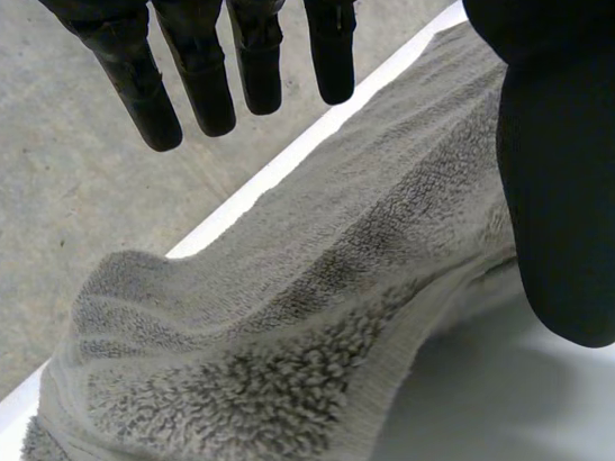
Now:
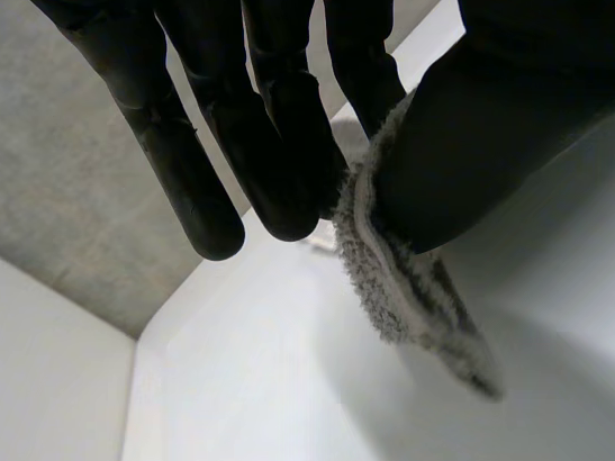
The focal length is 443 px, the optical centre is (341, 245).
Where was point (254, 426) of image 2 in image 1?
out of view
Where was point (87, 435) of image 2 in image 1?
out of view
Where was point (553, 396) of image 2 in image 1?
out of view
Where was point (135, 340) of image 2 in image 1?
out of view
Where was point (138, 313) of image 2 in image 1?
out of view
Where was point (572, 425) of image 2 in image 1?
out of view
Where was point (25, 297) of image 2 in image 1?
out of view
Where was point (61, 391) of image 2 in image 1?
out of view
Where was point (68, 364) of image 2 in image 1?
out of view
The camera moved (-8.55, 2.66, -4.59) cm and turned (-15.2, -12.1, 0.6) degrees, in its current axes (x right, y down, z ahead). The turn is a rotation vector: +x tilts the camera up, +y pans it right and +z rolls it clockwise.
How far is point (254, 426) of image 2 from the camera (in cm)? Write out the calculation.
Same point in image 1: out of view, so can't triangulate
Depth ≈ 31.3 cm
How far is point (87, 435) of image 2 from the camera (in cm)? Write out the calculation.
Same point in image 1: out of view, so can't triangulate
Depth ≈ 43.5 cm
